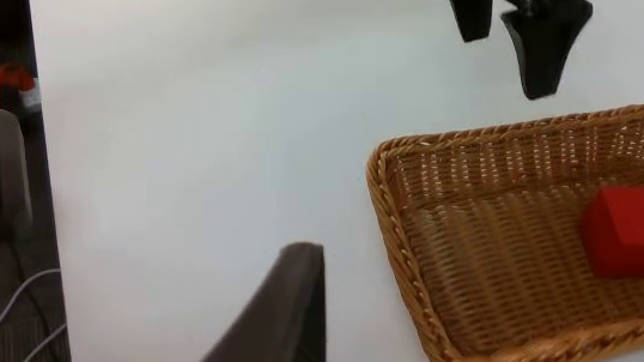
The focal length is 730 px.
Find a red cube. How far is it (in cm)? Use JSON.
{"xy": [629, 230], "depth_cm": 53.5}
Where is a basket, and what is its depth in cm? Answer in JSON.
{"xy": [480, 206], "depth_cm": 60.1}
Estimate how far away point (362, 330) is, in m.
0.53
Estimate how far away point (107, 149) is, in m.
0.60
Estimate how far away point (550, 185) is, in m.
0.63
